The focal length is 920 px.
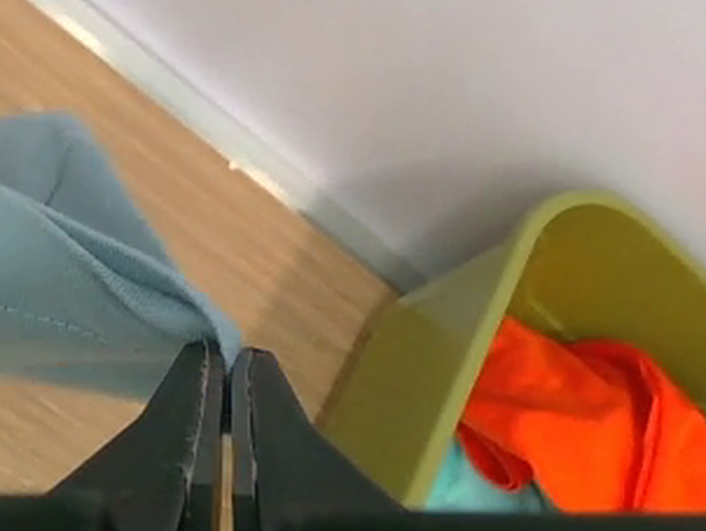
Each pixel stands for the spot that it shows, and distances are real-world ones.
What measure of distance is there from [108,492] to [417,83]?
467 mm

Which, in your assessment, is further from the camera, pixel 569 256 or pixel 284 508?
pixel 569 256

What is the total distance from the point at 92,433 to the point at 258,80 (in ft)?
0.79

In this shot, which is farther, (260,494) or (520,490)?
(520,490)

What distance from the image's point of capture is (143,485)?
8.6cm

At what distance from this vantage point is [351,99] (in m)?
0.56

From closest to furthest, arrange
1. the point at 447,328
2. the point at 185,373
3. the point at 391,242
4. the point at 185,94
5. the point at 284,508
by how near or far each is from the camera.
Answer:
the point at 284,508, the point at 185,373, the point at 447,328, the point at 185,94, the point at 391,242

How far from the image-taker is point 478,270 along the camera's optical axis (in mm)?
513

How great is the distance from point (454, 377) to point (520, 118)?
17.1 cm

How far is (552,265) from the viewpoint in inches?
22.46

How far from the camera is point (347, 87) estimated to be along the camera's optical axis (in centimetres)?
55.2

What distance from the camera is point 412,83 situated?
530 millimetres

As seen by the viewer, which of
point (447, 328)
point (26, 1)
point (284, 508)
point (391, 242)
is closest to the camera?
point (284, 508)

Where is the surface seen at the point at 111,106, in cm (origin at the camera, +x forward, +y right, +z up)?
(54.6, -14.8, 9.7)

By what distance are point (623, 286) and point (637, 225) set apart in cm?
5.6

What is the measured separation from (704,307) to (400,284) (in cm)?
19.3

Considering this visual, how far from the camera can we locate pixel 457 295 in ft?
1.66

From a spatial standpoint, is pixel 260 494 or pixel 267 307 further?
pixel 267 307

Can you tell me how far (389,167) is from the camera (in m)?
0.60

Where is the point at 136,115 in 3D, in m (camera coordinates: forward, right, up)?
(0.555, -0.134, 0.093)

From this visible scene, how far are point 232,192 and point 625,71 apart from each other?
242 mm

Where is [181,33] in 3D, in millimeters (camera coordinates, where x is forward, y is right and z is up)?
(564, -108, 145)

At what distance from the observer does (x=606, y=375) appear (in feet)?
1.89
